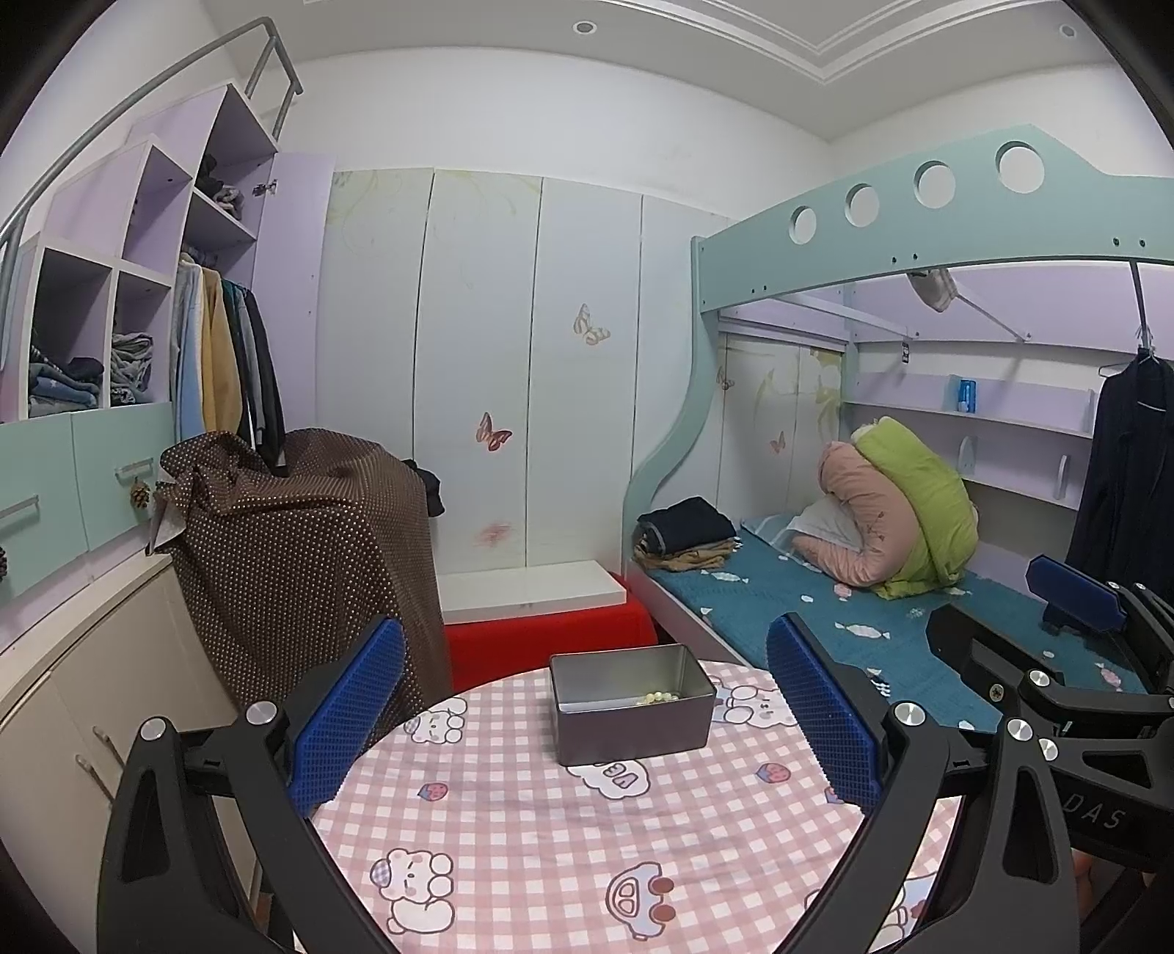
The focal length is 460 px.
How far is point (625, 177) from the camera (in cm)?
150.4
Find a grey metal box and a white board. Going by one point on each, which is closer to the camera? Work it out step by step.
Grey metal box: pixel (601, 720), depth ≈ 35.5 cm
White board: pixel (588, 227), depth ≈ 150.1 cm
Compare the depths: 35.5 < 150.1
Closer to the camera: grey metal box
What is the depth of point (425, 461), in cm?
150.3
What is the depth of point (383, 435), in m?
1.438
